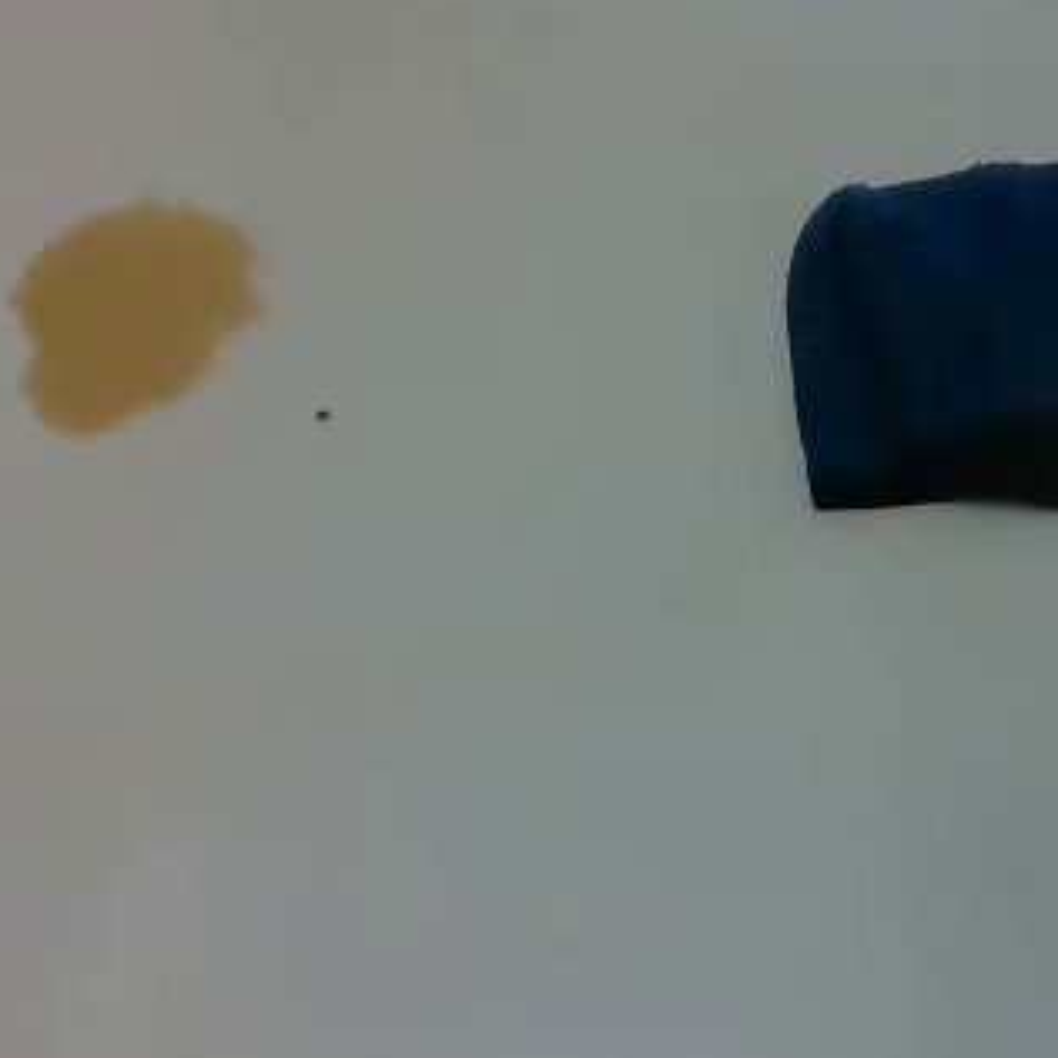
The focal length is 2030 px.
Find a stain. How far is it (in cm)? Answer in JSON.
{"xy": [128, 306], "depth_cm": 62.0}
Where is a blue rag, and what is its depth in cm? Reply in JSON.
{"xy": [1006, 326], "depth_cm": 59.8}
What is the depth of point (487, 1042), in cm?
49.4
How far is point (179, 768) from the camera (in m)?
0.54
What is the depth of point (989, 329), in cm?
59.7
